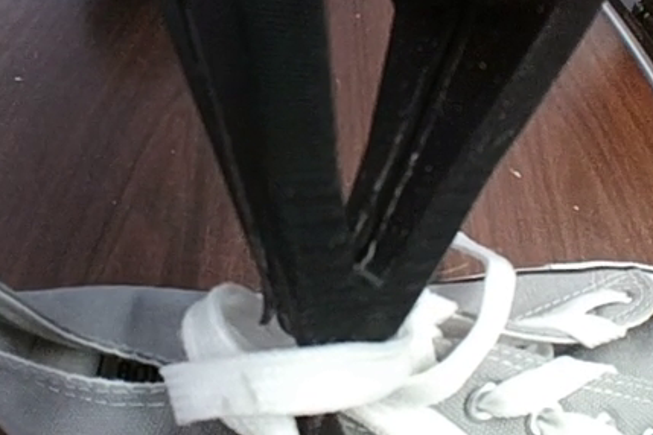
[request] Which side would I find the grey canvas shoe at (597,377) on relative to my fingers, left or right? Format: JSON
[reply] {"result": "right"}
